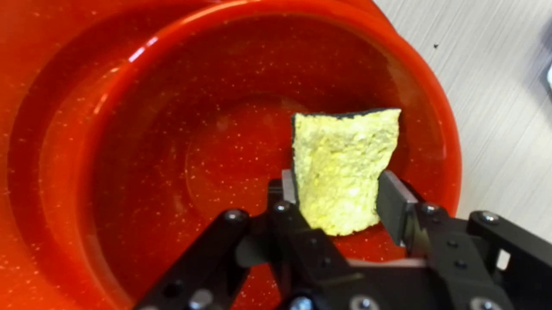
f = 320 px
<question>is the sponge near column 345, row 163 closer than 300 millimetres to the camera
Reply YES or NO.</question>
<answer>YES.</answer>
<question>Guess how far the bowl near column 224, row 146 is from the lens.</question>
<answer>7.1 inches.</answer>
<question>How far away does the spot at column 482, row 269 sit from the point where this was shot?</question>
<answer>3.5 inches.</answer>
